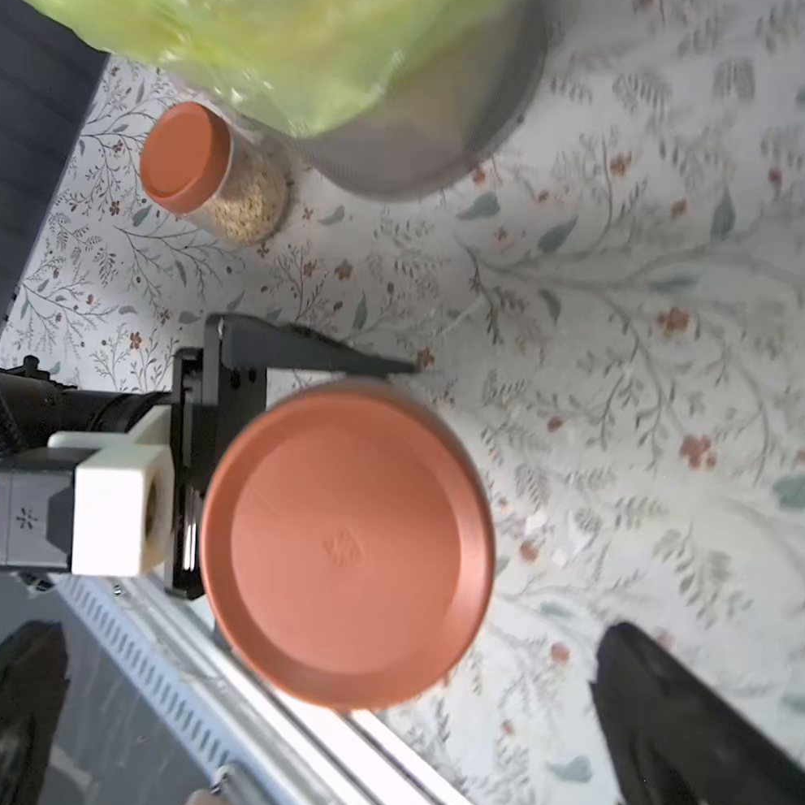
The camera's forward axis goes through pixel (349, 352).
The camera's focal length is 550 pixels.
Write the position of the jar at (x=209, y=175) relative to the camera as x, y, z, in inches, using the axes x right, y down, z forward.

(-3.8, -4.8, 16.8)

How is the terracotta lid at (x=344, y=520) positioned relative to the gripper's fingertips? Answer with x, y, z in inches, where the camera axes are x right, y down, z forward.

(0.1, -0.2, 2.1)

